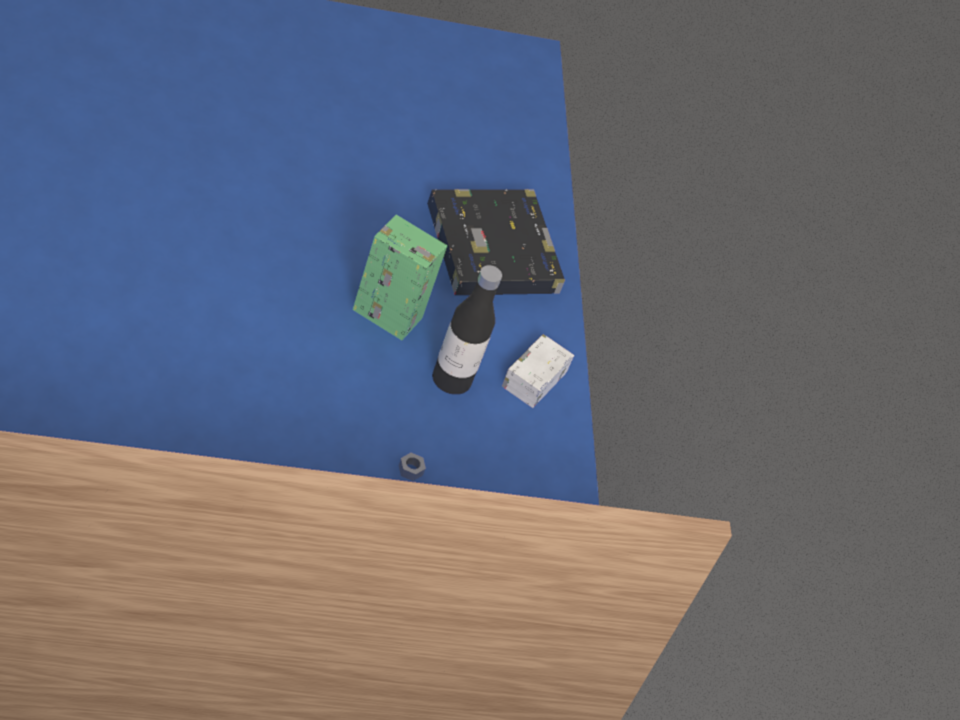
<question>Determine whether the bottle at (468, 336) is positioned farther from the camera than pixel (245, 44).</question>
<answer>no</answer>
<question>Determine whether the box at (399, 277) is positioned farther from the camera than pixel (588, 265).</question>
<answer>no</answer>
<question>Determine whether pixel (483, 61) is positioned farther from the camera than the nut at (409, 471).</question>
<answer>yes</answer>
